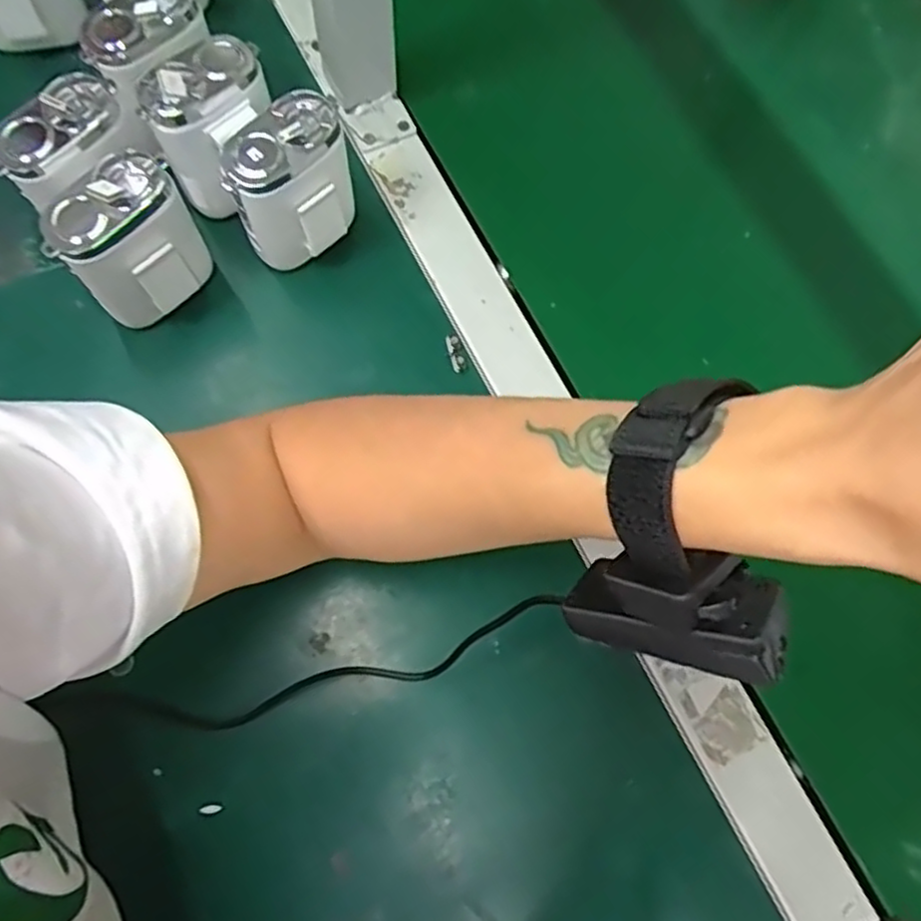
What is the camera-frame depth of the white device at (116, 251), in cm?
38.8
